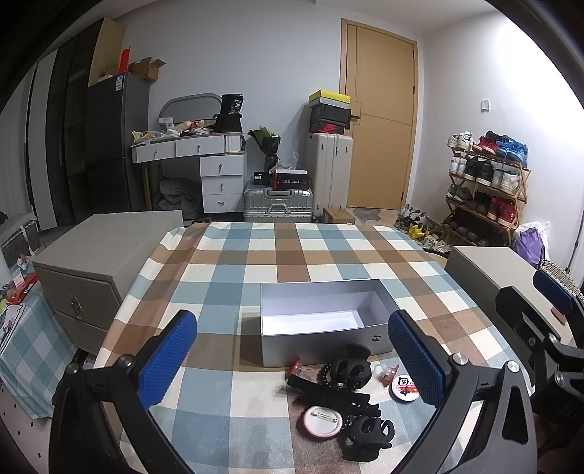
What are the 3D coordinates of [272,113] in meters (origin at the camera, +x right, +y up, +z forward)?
(-0.179, 1.233, 1.776)

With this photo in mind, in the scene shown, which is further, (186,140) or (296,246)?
(186,140)

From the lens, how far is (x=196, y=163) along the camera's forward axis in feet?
6.035

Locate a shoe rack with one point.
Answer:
(489,186)

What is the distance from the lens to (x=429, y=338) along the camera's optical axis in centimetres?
7.6

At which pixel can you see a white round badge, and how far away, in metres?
[323,423], 0.177 metres

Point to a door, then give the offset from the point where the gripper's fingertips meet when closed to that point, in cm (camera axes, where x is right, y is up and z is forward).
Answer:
[380, 120], offset (89.0, 134.2, 176.0)

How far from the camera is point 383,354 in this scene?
10.68 inches

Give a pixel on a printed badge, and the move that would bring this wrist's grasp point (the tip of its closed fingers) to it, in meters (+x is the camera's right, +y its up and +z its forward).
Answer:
(405, 388), offset (0.139, -0.136, 0.080)

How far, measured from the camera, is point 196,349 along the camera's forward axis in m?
0.262

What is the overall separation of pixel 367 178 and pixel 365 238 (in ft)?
6.003

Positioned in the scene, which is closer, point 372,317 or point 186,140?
point 372,317

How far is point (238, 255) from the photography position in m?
0.492

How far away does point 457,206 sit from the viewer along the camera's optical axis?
1482 mm

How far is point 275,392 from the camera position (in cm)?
22.1

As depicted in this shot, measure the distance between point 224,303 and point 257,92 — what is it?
2.007 metres

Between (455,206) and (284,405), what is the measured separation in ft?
6.488

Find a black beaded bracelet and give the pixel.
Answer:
(325, 374)

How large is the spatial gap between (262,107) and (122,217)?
1687 millimetres

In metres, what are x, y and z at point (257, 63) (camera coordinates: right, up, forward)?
(-0.319, 1.694, 1.509)

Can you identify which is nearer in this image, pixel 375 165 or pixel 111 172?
pixel 111 172

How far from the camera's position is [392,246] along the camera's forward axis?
576 millimetres
